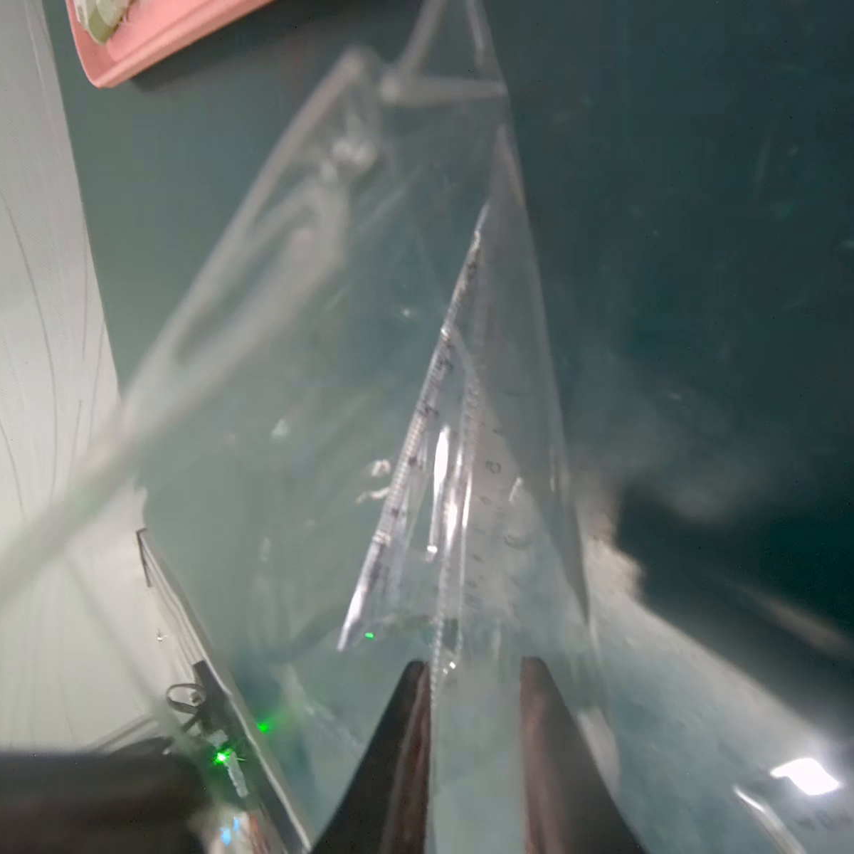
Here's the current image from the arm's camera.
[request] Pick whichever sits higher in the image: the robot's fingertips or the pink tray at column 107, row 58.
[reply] the pink tray at column 107, row 58
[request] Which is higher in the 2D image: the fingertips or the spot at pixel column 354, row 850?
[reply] the fingertips
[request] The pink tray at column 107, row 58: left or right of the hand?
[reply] left
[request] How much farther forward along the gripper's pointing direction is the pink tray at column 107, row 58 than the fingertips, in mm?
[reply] 247
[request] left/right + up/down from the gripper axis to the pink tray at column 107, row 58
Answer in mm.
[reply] left by 194 and up by 135
